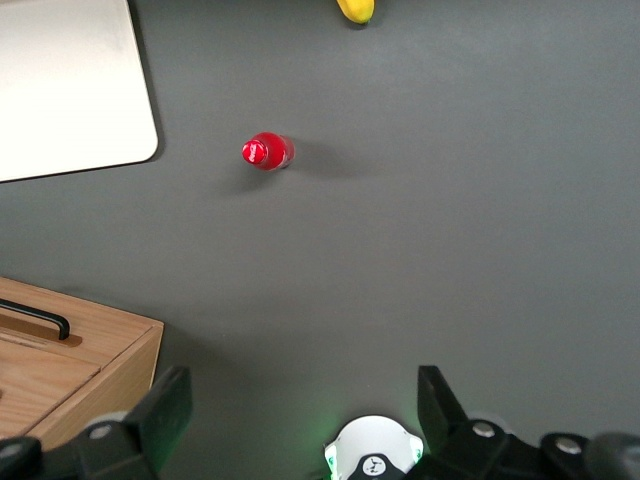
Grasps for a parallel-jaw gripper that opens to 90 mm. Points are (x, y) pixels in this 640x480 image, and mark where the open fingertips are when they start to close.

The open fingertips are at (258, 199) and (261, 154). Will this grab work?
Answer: No

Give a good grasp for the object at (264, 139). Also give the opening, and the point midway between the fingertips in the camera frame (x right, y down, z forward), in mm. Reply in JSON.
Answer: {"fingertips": [[241, 131], [285, 166]], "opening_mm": 68, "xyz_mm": [-76, -114, 483]}

